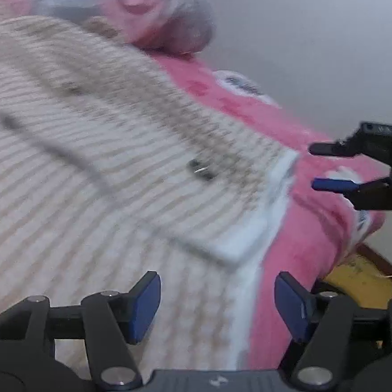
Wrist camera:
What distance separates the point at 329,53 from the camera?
133.8 cm
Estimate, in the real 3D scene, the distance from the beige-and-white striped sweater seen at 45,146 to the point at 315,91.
141.7 cm
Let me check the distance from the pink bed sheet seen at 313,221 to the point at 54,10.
57.7 cm
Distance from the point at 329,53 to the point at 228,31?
54.3 cm
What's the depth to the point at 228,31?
158.0 cm
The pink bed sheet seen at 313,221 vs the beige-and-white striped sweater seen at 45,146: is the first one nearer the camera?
no
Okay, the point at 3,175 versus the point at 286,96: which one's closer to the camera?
the point at 3,175
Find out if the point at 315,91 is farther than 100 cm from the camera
yes
